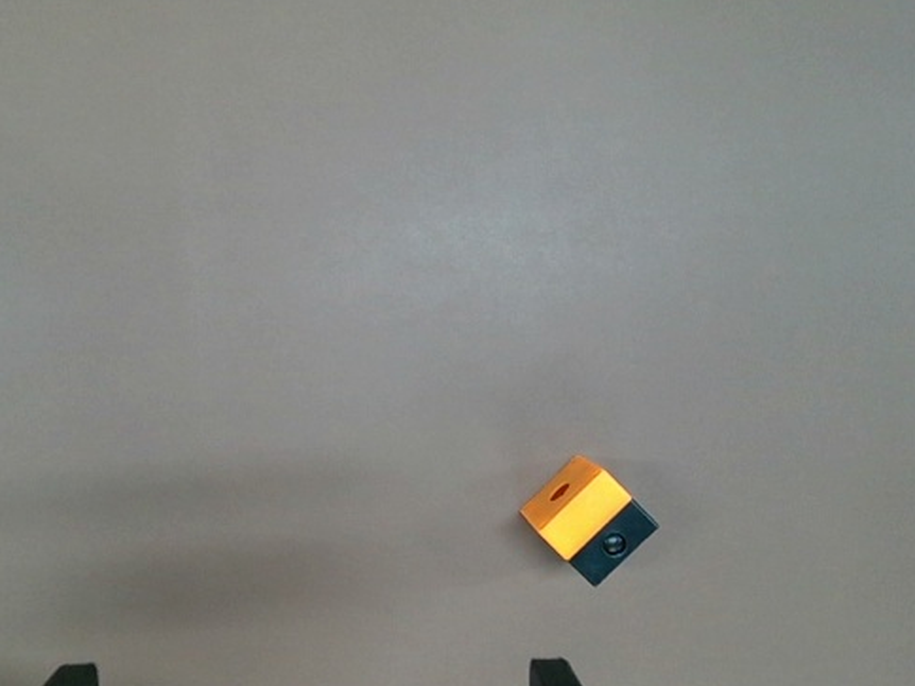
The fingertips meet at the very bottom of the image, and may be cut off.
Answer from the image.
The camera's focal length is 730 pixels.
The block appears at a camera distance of 22.4 in.
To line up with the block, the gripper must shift right.
